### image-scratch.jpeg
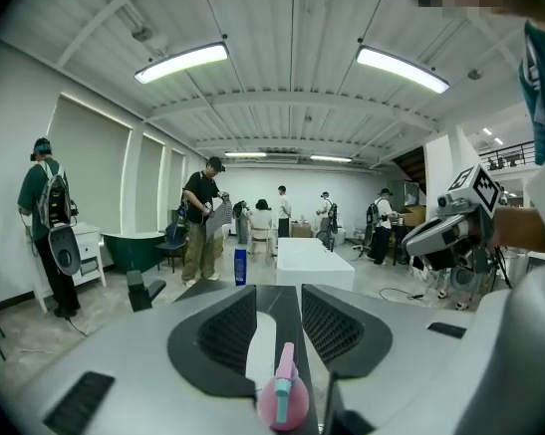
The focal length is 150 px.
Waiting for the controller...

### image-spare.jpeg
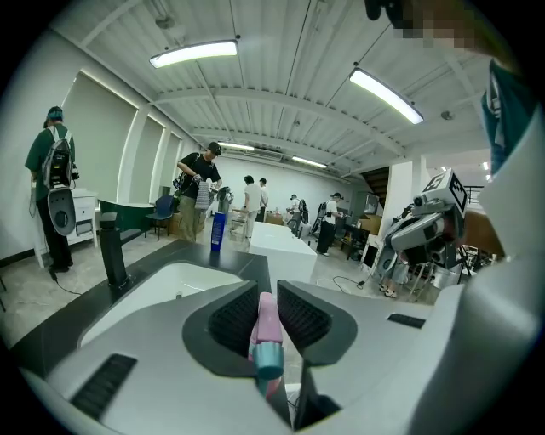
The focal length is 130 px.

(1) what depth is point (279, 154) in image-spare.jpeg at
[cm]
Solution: Roughly 430 cm.
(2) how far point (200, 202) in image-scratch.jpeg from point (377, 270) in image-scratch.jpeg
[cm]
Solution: Roughly 337 cm.
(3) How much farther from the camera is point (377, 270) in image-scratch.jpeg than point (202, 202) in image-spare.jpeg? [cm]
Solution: 87 cm.
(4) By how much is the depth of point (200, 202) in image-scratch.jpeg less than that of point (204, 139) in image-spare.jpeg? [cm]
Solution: 218 cm.
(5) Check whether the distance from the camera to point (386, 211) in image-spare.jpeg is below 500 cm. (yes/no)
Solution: Yes.
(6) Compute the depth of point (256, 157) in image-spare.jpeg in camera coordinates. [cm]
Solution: Roughly 452 cm.
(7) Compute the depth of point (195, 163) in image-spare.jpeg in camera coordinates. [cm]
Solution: Roughly 167 cm.
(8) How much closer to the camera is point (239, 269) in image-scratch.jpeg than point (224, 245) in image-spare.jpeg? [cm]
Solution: 207 cm.
